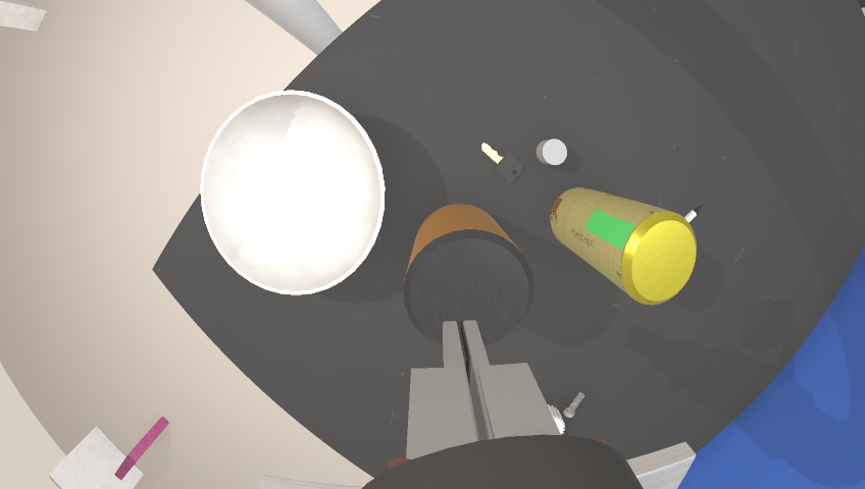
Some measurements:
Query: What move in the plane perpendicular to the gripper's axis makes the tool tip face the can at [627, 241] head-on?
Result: Right: 8.9 cm, up: 3.3 cm
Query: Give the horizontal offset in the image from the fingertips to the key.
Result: Right: 5.1 cm
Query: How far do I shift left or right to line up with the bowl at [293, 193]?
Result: Left: 12.7 cm
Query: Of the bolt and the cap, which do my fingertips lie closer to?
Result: The cap
